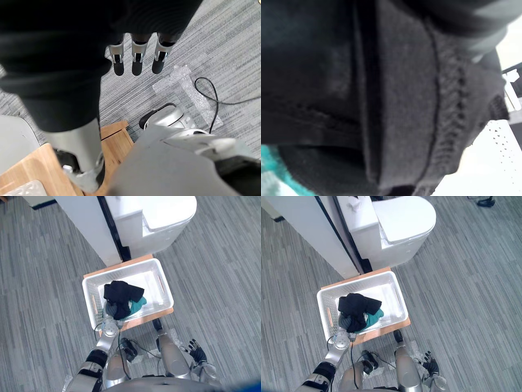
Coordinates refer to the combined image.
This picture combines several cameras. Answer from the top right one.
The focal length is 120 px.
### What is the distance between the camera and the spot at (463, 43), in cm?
About 6.7 cm

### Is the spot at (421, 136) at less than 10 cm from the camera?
Yes

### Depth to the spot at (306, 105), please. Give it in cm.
About 5.7 cm

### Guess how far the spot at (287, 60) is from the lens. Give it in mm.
About 54 mm

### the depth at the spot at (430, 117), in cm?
About 6.1 cm

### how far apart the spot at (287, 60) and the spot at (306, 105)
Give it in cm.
About 2.1 cm

